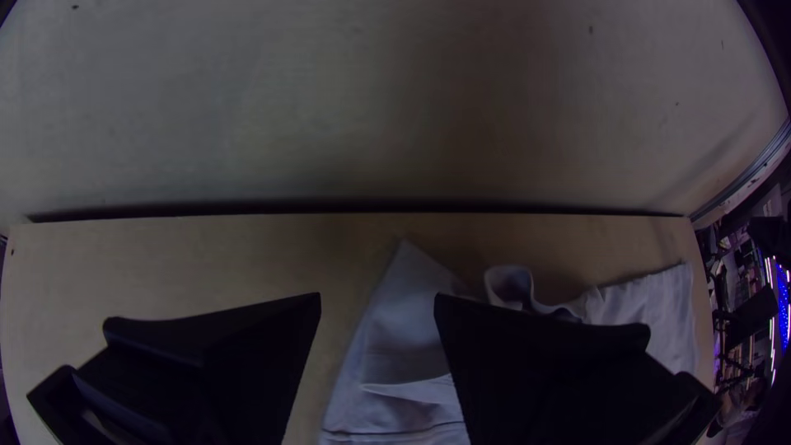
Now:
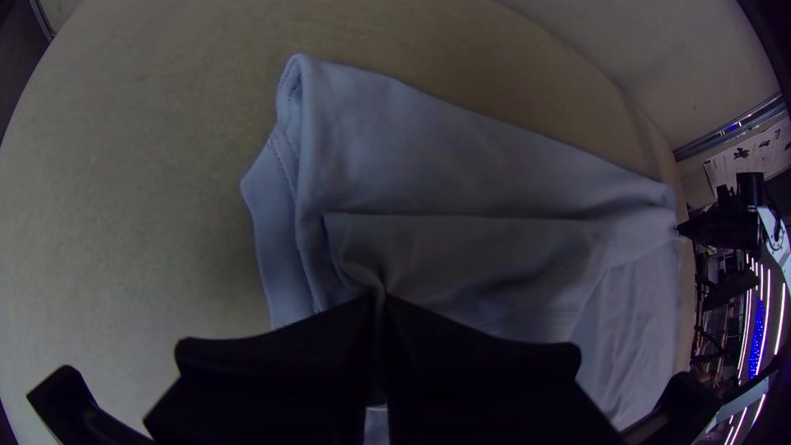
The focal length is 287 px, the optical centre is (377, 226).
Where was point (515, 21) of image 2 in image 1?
[543, 234]
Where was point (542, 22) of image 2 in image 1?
[574, 200]
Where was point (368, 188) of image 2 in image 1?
out of view
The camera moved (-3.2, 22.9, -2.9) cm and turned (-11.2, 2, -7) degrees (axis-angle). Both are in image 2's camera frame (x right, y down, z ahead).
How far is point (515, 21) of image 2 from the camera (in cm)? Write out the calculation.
In image 1: (543, 234)
Lens distortion: too large to triangulate
Estimated depth: about 24.7 cm
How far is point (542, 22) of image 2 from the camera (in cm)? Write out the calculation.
In image 1: (574, 200)
Lens distortion: too large to triangulate
Estimated depth: about 26.2 cm
